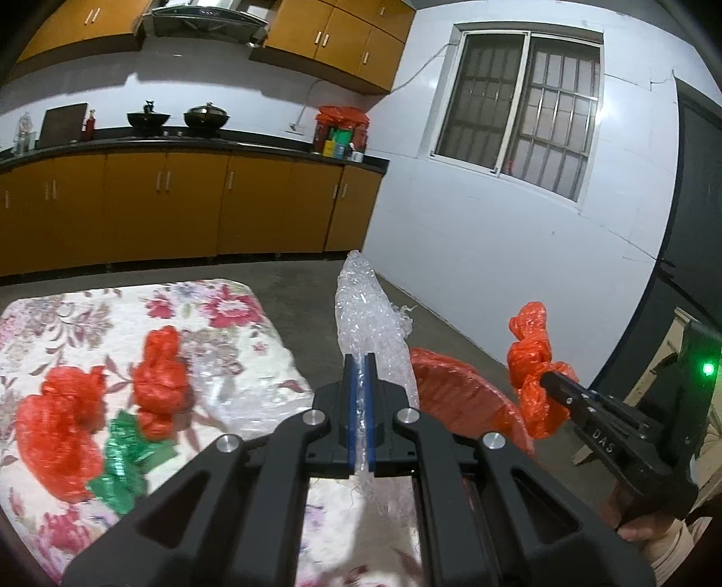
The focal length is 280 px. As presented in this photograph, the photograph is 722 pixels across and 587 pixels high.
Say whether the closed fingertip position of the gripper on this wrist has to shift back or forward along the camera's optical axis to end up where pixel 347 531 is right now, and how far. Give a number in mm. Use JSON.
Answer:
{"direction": "forward", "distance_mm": 44}

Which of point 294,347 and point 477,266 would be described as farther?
point 477,266

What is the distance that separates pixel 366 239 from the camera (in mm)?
2231

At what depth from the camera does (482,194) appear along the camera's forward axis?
1.433 metres

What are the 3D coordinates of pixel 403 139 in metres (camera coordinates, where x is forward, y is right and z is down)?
(1.825, 0.329, -1.159)

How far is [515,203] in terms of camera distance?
128.8 cm

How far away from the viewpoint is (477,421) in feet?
1.379

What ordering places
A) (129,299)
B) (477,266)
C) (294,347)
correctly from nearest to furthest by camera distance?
1. (129,299)
2. (294,347)
3. (477,266)

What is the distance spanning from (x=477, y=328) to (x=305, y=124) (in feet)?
6.620

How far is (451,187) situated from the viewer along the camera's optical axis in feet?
5.205

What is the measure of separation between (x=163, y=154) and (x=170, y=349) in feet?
4.622

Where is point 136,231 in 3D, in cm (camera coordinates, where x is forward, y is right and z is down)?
(115.7, -125.1, -35.7)

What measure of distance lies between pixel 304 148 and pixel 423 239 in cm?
124.7

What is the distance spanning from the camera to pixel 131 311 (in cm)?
33.1

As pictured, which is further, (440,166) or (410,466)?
(440,166)

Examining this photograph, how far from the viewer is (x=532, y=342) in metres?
0.215

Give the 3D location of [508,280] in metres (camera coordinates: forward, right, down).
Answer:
(1.367, 0.823, -0.081)

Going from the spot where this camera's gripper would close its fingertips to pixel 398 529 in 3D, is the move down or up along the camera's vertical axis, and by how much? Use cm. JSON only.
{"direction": "down", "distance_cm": 17.9}

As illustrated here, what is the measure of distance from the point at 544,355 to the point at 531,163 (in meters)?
1.689

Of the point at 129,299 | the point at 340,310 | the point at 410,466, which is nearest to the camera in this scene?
the point at 410,466

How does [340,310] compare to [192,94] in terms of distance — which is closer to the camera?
[340,310]

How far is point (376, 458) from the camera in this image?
64 mm

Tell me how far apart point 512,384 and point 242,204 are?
1665 mm

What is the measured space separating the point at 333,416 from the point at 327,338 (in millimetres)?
1217

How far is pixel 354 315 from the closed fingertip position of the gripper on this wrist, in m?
0.026

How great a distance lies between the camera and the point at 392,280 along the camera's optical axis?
2.059m

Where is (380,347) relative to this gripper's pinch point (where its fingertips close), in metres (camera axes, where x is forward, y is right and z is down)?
(0.001, 0.010, -0.010)
